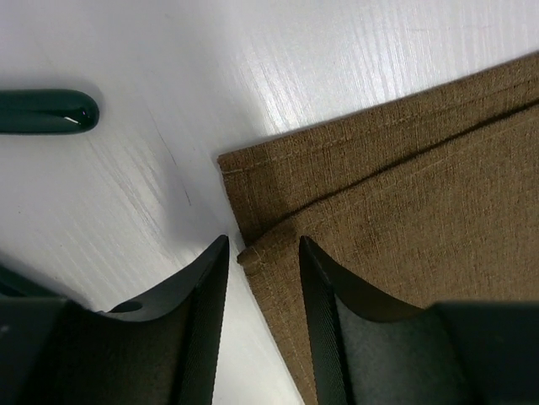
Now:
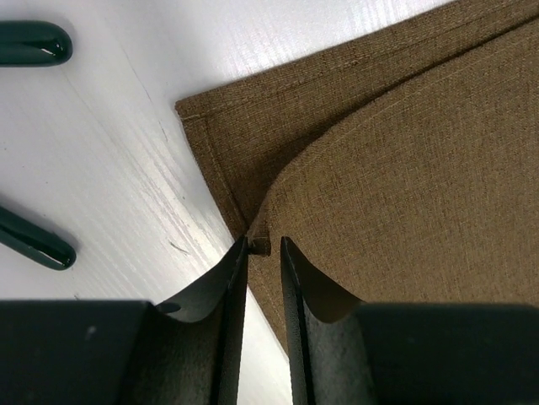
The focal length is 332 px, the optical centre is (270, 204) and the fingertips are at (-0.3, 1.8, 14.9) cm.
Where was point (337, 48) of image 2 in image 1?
[385, 107]
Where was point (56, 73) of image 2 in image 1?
[79, 140]
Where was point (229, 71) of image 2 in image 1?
[268, 129]
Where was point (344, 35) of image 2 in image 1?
[384, 98]
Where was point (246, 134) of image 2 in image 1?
[287, 188]
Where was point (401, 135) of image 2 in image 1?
[443, 193]
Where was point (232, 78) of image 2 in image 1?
[273, 134]
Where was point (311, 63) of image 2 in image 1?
[359, 121]
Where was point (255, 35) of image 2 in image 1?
[290, 99]
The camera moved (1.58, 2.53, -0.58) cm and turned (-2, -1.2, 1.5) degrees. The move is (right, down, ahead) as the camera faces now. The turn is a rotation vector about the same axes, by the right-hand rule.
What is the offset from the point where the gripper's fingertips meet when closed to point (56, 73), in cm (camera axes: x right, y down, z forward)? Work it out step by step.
Match in image 1: (79, 140)
Lens distortion: small
With the camera's turn undone = (79, 140) rotated by (2, 1.2, -1.5) degrees = (85, 134)
Parallax in y = 134 - 73 = 61 px
Pixels from centre = 134 - 204 = -70 px
Depth = (focal length · move down - pixels from centre · move ahead) / parallax = (332 · 2.53 - (-70) · (-0.58)) / 61 = (839.96 - 40.6) / 61 = 799.36 / 61 = 13.1 cm
Right of the camera ≈ -8.6 cm
Down from the camera ≈ -5.2 cm
From the fingertips = (right, down, depth) - fingertips = (-8.6, -5.2, 13.1) - (-0.3, 1.8, 14.9) = (-8.3, -7.0, -1.8) cm
Would the fingertips close on that exact spot? no
